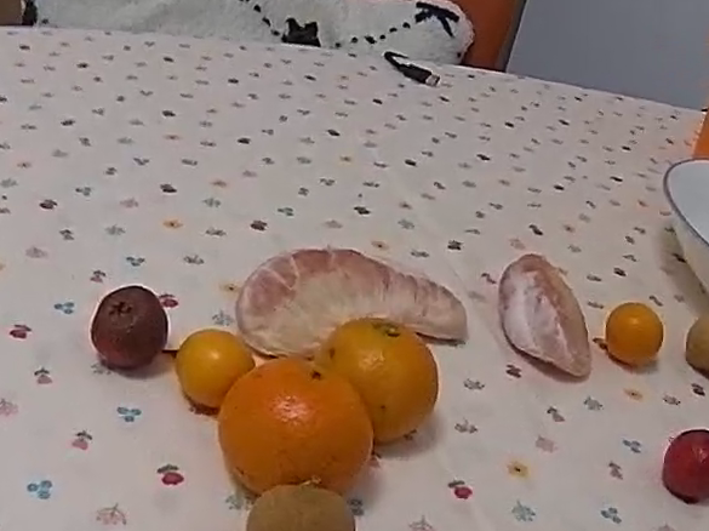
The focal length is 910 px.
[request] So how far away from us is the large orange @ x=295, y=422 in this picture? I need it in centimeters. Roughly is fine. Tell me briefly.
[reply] In this image, the depth of the large orange @ x=295, y=422 is roughly 24 centimeters.
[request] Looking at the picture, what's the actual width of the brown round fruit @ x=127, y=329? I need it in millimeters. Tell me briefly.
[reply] A grasp on the brown round fruit @ x=127, y=329 requires a jaw opening of about 24 millimeters.
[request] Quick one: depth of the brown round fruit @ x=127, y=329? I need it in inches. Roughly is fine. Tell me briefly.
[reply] The distance between the lens and the brown round fruit @ x=127, y=329 is 11 inches.
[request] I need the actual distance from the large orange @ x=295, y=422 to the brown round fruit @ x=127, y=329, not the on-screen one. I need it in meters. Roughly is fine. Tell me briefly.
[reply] The estimated distance from the brown round fruit @ x=127, y=329 to the large orange @ x=295, y=422 is 0.07 meters.
